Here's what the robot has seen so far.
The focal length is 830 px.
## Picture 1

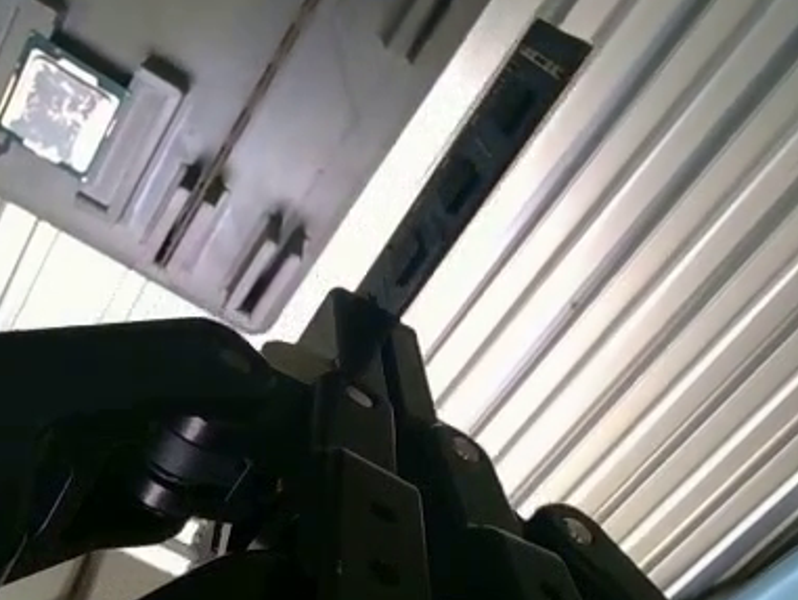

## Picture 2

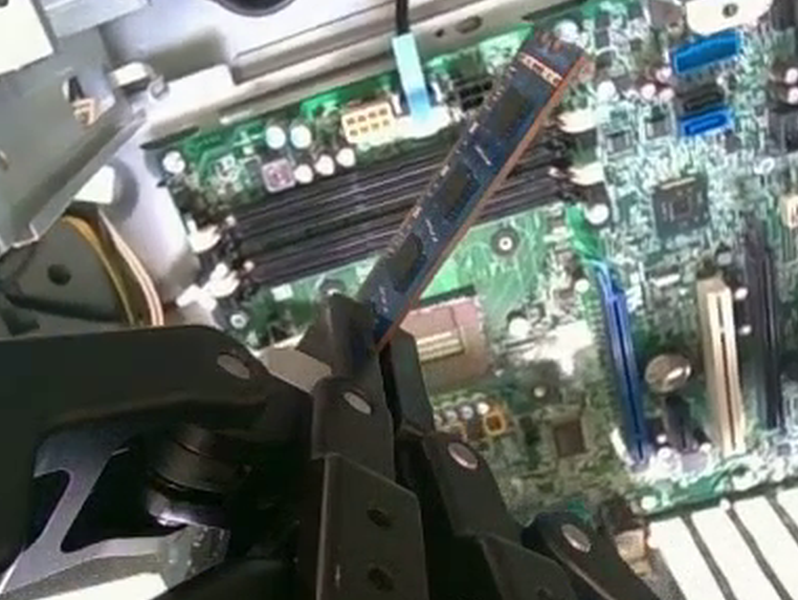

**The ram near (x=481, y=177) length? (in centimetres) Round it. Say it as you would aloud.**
Six centimetres

